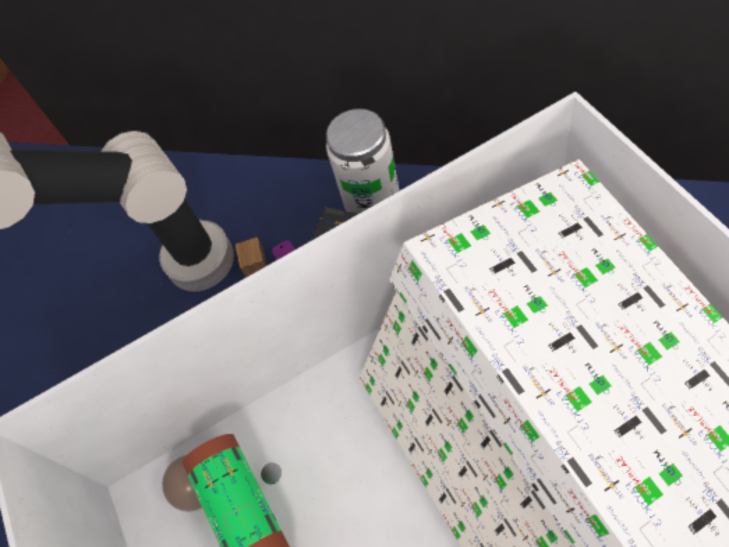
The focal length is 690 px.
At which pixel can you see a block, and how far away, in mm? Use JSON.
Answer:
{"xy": [251, 256], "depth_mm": 848}

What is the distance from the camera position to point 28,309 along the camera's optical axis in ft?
2.925

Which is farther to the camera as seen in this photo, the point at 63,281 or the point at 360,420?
the point at 63,281

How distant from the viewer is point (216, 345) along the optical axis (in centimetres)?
65.1

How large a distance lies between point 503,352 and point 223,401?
0.362 metres

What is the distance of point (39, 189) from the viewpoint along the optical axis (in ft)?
2.063

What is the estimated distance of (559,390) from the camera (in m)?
0.486

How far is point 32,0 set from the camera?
1109 mm

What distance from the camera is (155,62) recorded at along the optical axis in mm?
1188

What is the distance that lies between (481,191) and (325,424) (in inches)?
11.74

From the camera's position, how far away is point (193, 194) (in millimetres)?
943

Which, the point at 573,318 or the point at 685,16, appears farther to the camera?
the point at 685,16

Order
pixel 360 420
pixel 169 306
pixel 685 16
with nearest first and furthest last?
1. pixel 360 420
2. pixel 169 306
3. pixel 685 16

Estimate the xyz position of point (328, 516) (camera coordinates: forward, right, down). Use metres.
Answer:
(0.708, -0.037, 0.246)

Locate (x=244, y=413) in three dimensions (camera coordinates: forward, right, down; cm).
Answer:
(77.4, -13.4, 15.6)

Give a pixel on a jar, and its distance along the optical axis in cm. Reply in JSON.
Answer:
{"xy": [361, 159], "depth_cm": 76.5}

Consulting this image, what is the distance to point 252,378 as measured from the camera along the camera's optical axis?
0.738 m

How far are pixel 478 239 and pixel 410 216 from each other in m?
0.129

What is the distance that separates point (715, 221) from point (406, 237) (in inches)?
10.42
